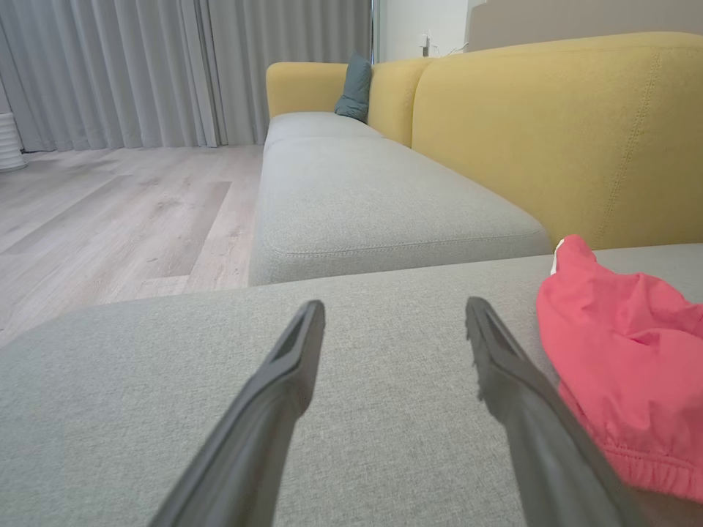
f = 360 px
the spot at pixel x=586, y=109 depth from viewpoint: 23.9 inches
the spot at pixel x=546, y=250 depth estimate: 25.8 inches
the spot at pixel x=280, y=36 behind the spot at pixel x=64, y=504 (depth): 120.3 inches
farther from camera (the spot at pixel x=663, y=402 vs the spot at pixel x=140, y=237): the spot at pixel x=140, y=237
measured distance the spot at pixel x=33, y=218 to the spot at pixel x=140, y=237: 25.4 inches
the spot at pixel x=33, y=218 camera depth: 68.5 inches
